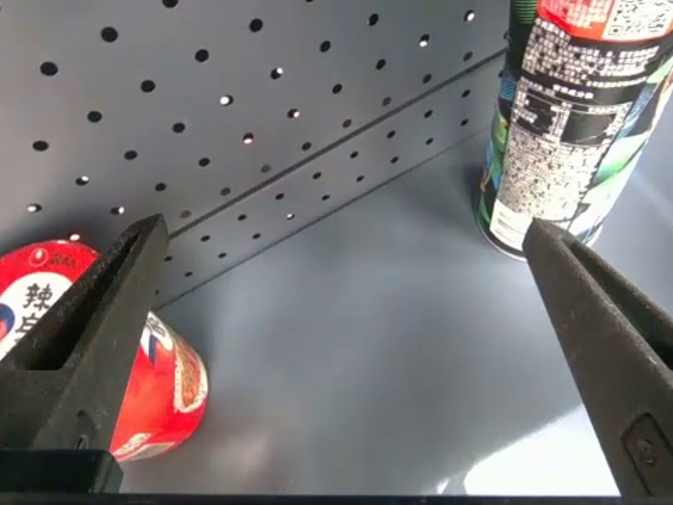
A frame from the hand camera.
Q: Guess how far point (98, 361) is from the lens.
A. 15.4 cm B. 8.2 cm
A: B.
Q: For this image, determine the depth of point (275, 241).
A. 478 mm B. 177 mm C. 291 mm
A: C.
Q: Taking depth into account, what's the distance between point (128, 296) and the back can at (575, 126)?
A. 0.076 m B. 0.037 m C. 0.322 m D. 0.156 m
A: D.
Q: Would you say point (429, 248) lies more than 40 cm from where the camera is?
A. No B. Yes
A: A.
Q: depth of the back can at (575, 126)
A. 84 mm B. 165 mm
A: B.
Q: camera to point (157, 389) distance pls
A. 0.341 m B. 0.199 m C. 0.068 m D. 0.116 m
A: B.
